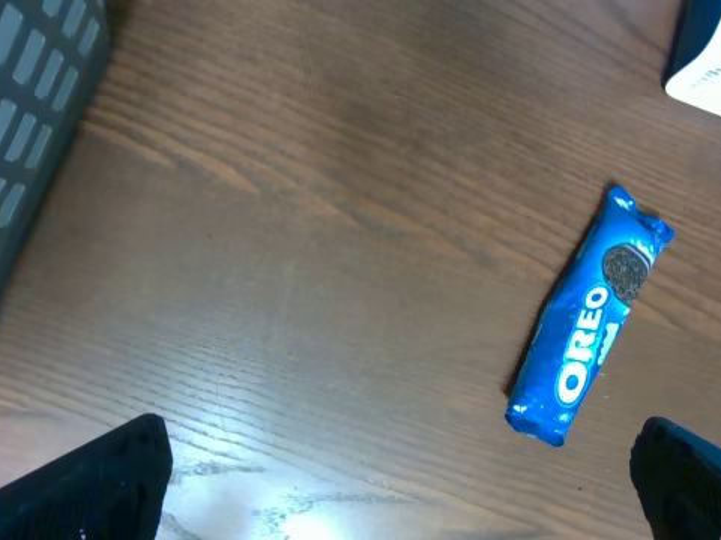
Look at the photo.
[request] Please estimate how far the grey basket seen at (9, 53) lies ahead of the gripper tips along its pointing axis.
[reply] 166 mm.
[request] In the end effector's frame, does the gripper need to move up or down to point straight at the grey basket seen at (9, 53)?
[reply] Up.
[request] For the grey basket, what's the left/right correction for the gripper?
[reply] Left: 174 mm.
